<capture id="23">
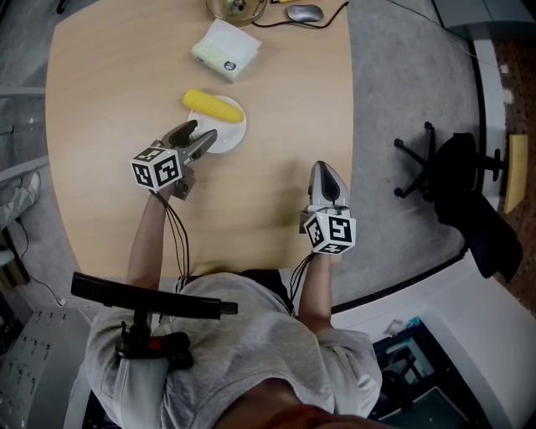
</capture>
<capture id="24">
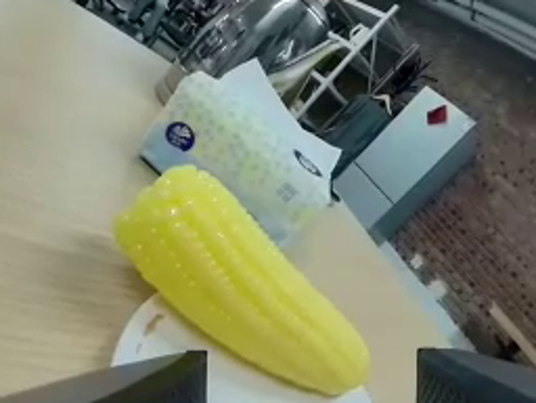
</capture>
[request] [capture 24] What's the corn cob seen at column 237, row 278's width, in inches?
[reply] 1.8
